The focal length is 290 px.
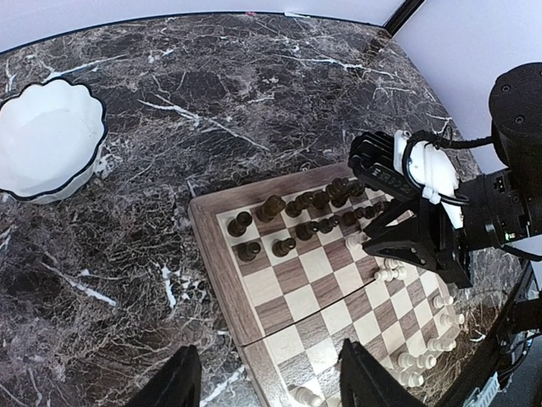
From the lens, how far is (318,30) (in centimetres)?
49.8

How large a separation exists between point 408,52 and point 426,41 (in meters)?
0.068

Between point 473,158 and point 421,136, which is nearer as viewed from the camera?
point 421,136

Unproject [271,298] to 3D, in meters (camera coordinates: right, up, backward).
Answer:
(0.007, -0.086, -0.258)

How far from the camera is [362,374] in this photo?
7.1 cm

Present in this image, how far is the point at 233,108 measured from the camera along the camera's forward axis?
1.163 ft

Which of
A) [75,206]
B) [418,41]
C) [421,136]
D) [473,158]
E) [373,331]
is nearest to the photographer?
[421,136]

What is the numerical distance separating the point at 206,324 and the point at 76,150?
222 mm

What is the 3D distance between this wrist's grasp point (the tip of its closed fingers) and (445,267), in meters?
0.155

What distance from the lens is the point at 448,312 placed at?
0.327 meters

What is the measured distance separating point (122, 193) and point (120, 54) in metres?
0.207

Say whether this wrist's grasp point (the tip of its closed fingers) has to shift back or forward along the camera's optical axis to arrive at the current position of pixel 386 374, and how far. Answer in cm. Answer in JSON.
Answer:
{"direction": "back", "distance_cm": 2.5}

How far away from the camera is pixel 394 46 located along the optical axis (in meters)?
0.606

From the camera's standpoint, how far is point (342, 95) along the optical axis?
0.439 meters

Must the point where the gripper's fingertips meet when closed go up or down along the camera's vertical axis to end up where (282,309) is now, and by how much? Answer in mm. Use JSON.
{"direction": "down", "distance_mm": 42}

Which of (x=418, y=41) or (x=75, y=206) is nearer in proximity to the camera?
(x=75, y=206)

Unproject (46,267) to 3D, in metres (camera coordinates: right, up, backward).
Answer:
(-0.206, -0.059, -0.218)

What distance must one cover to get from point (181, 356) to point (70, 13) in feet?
1.543

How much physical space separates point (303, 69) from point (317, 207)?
25.2 cm

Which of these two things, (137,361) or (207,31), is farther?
(207,31)

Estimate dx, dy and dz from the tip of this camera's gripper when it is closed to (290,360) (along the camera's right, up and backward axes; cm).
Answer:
(2.3, -9.0, -14.9)

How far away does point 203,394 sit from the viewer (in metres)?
0.227

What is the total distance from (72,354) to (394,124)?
1.824 ft

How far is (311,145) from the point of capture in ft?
1.229

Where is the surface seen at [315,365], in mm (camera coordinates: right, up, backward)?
(50, -153, -247)

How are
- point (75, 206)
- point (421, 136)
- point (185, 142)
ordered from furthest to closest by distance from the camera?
point (185, 142)
point (75, 206)
point (421, 136)

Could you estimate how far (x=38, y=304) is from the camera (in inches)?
8.01
